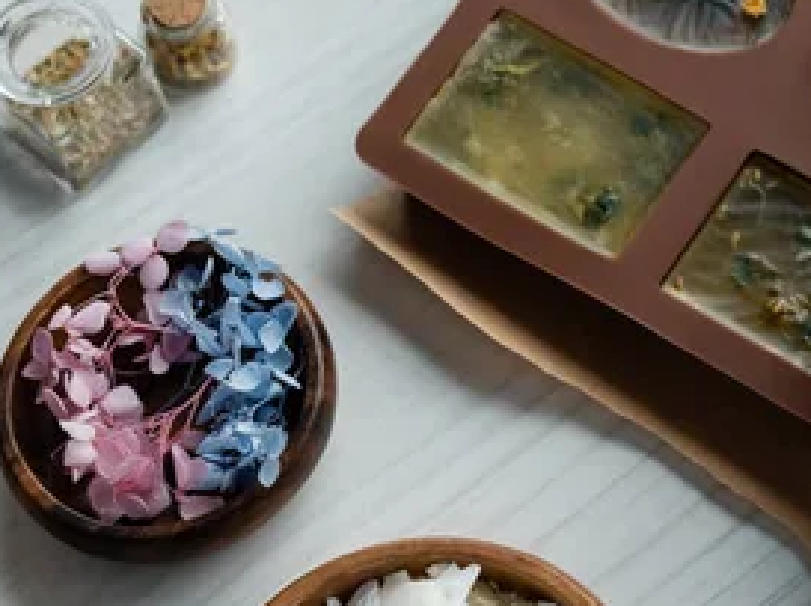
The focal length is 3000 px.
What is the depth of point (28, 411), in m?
0.949
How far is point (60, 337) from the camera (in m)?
0.955
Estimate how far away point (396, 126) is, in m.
0.993
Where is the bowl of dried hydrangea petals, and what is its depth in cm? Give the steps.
Pixel: (164, 396)
Endpoints: (19, 500), (304, 295)
Span in pixels = sqrt((304 - 19)^2 + (500 - 295)^2) = 351 px
True span ≈ 11.1 cm
Depth = focal length * true span / span in pixels = 3000 * 11.1 / 351 = 94.9 cm
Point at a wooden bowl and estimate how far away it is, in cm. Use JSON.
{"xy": [167, 530], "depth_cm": 93.0}
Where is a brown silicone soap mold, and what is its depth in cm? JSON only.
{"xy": [726, 43], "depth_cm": 102.2}
